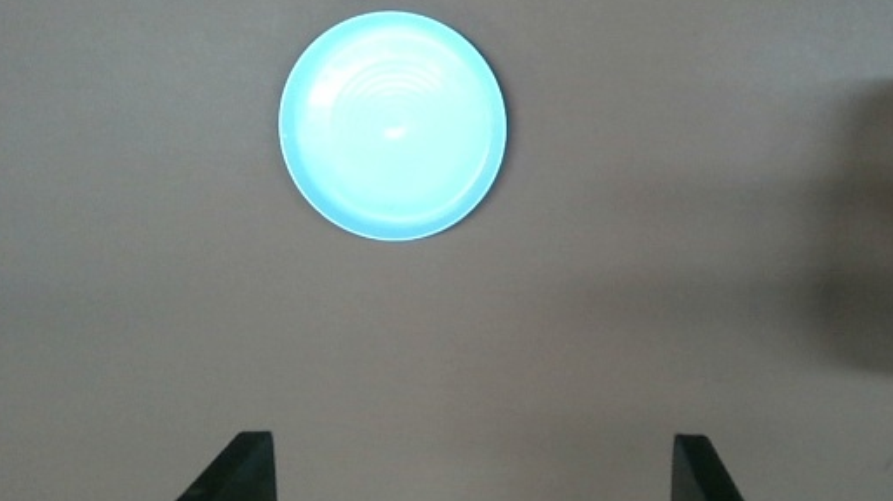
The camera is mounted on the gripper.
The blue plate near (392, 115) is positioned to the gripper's left.
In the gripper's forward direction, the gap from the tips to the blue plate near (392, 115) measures 40.5 cm.
